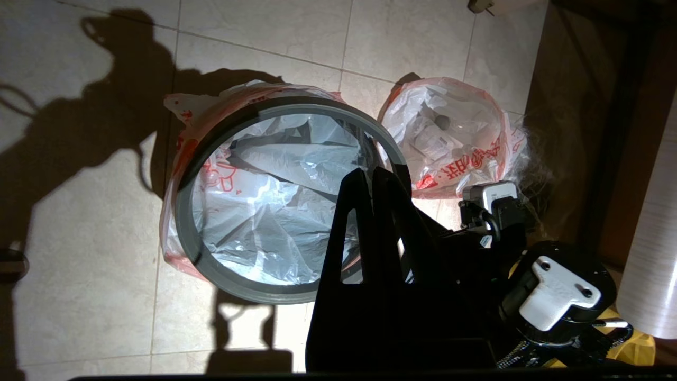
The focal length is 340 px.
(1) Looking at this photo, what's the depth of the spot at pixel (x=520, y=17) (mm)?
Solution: Approximately 843 mm.
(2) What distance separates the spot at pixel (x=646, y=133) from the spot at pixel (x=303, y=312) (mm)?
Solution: It's about 1026 mm.
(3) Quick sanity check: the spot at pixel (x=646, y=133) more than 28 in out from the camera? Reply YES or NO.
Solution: YES
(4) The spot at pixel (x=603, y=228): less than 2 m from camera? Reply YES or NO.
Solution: YES
